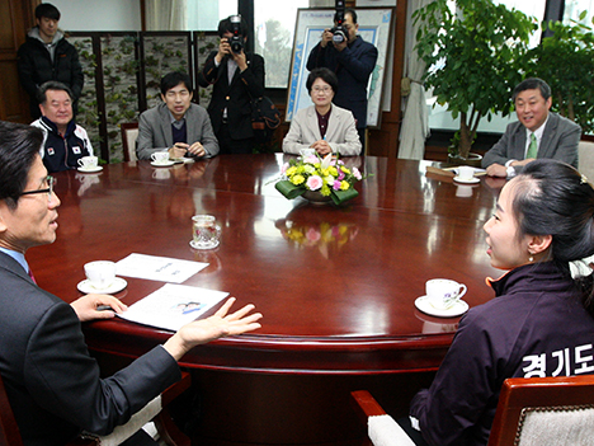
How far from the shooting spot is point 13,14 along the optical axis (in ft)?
16.9

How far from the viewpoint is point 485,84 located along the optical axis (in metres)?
4.71

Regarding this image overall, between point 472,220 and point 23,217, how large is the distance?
1.68 m

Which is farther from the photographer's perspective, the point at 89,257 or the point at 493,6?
the point at 493,6

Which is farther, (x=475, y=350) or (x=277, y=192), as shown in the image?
(x=277, y=192)

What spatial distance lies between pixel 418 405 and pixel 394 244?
796mm

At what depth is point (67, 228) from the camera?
2.16 m

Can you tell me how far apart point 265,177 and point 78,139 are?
1.24m

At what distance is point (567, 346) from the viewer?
3.71 feet

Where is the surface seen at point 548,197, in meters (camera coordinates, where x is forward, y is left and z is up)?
(1.17, -0.48, 0.05)

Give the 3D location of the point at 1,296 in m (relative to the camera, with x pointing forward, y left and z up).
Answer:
(1.03, 0.51, -0.13)

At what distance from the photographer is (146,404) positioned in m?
1.26

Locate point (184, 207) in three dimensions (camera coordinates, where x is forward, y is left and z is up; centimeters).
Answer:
(246, 46, 6)

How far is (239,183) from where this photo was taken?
2.95 m

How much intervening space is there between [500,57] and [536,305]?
3.98m

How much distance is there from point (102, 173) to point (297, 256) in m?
1.68

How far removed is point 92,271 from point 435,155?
459cm

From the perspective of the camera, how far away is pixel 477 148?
567 cm

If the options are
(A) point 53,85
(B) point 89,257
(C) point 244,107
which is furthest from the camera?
(C) point 244,107

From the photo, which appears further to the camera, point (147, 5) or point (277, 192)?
point (147, 5)

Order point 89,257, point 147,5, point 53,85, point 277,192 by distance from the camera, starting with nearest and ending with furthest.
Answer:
1. point 89,257
2. point 277,192
3. point 53,85
4. point 147,5

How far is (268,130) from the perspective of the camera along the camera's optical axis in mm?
4505

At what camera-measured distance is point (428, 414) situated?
3.96 ft
